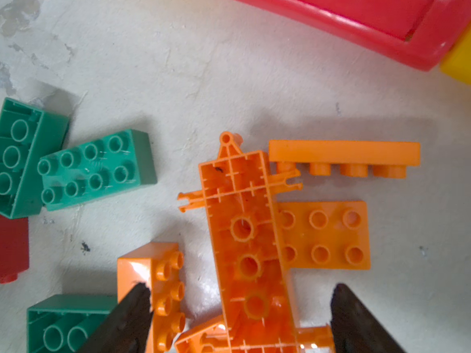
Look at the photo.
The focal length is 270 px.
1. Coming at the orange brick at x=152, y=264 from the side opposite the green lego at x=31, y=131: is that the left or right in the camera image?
right
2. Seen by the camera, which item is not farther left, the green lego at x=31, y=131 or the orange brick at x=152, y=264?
the orange brick
